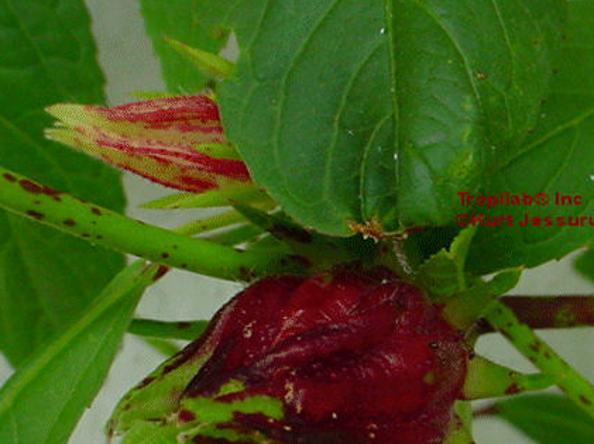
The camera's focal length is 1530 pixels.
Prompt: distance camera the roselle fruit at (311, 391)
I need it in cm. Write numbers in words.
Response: sixteen centimetres

